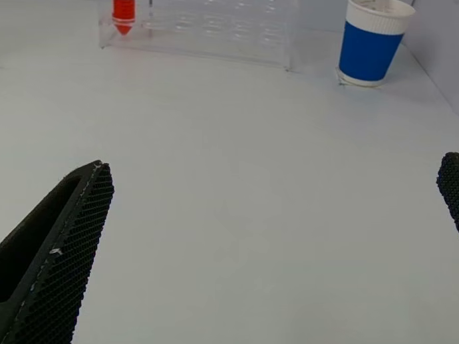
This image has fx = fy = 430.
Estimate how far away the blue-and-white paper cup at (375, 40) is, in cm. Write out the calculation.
Real size ≈ 6.4 cm
Edge pixels: (343, 35), (399, 44)
Size in pixels = √((399 - 343)² + (44 - 35)²) = 57 px
Distance from the camera = focal length × real size / size in pixels = 430 × 6.4 / 57 = 48.3 cm
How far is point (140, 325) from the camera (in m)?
0.24
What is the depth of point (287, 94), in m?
0.49
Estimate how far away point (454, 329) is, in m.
0.26
